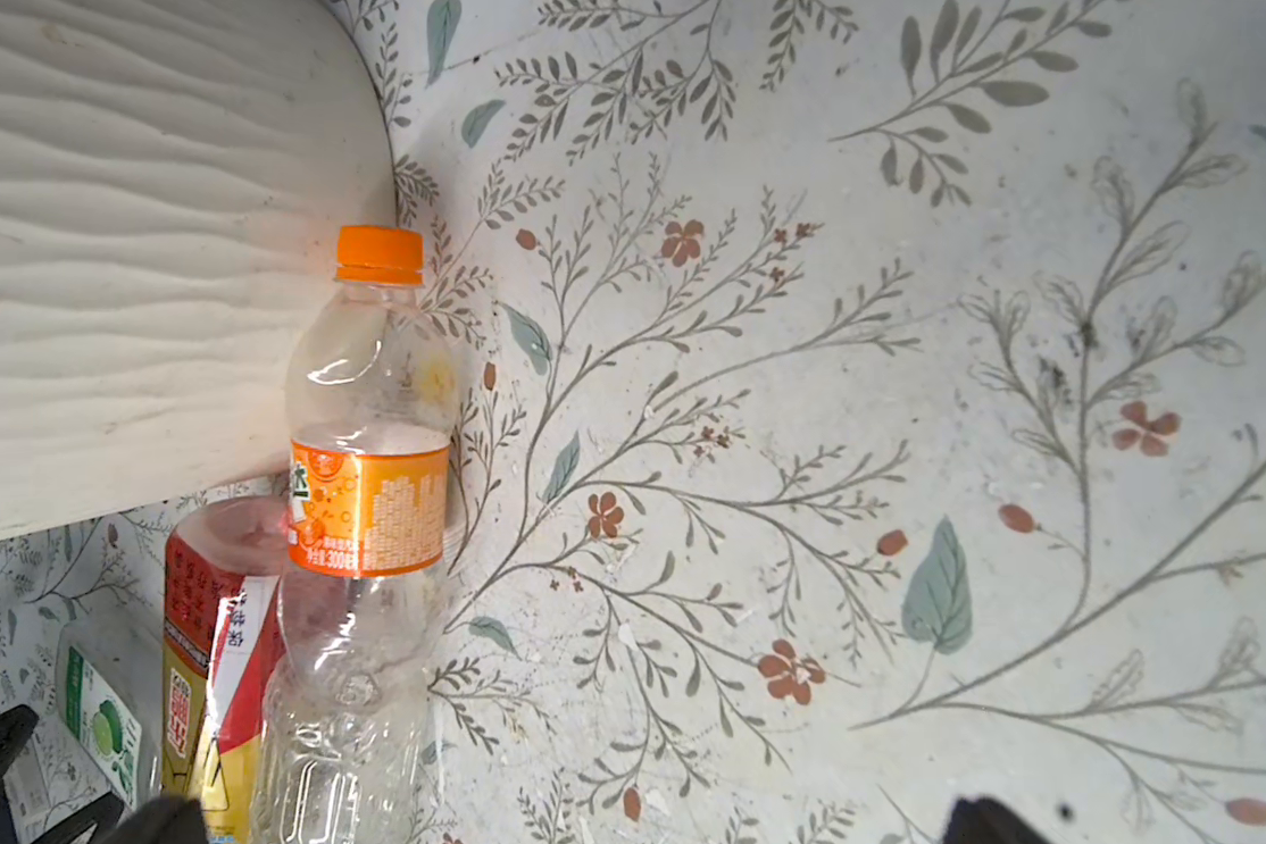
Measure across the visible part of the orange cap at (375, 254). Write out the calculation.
True size ≈ 2.9 cm
Edge pixels: (338, 251), (422, 259)
Size in the image = √((422 - 338)² + (259 - 251)²) = 84 px
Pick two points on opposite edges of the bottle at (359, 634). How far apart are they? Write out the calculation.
True size ≈ 5.3 cm
Edge pixels: (280, 628), (428, 641)
Size in the image = √((428 - 280)² + (641 - 628)²) = 149 px
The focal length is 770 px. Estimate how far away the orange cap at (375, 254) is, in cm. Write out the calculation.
Depth = focal length × true size / size in the image = 770 × 2.9 / 84 = 26.6 cm
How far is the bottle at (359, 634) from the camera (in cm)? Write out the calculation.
Depth = focal length × true size / size in the image = 770 × 5.3 / 149 = 27.4 cm
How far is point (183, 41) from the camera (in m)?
0.246
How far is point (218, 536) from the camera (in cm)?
31.5
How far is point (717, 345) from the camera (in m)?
0.234
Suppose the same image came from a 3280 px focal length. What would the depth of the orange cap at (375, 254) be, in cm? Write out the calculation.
Depth = focal length × true size / size in the image = 3280 × 2.9 / 84 = 113.2 cm
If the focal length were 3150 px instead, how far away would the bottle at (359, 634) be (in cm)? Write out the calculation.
Depth = focal length × true size / size in the image = 3150 × 5.3 / 149 = 112.0 cm
